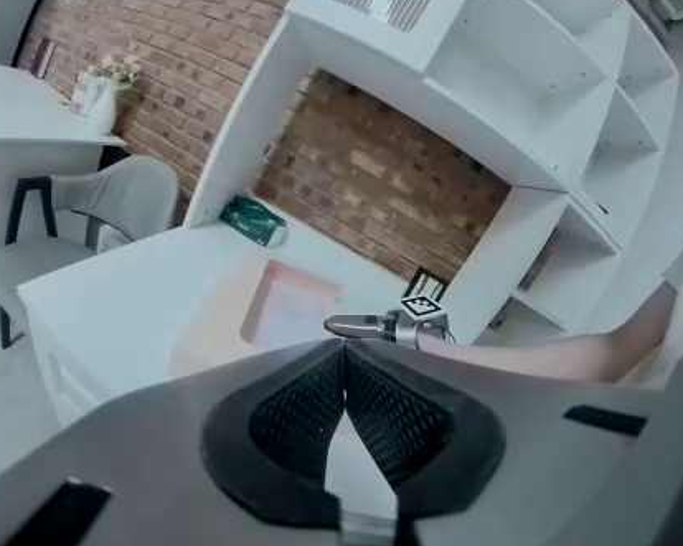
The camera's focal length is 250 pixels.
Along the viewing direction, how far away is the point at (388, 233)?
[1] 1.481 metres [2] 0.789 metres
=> [2]
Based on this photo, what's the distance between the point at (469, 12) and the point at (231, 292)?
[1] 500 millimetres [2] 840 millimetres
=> [2]
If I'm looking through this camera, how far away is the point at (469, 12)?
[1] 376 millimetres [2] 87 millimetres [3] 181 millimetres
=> [1]
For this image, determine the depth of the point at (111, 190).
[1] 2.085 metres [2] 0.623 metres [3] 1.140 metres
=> [2]
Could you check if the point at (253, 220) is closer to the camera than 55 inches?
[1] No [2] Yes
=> [2]
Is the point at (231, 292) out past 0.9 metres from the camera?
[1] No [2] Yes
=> [1]
